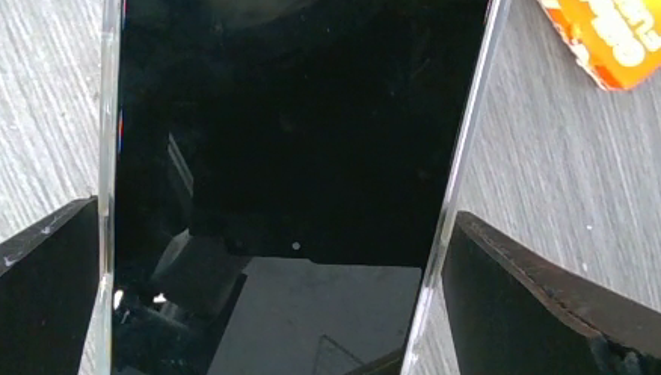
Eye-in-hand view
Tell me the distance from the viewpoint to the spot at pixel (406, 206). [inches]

5.4

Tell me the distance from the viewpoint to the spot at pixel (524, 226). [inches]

13.7

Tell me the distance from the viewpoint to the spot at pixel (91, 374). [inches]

12.7

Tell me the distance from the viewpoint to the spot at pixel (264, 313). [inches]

5.8

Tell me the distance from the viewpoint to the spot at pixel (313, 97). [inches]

4.9

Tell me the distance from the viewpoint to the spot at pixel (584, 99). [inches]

13.3

